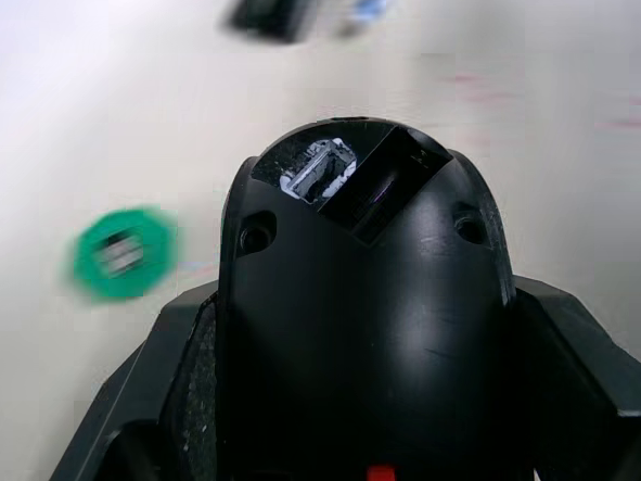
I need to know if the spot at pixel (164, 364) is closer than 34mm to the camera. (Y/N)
N

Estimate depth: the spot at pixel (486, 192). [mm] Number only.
91

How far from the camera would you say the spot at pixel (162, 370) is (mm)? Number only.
61

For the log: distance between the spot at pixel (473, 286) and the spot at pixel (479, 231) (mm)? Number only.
12

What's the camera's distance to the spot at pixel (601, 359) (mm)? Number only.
61

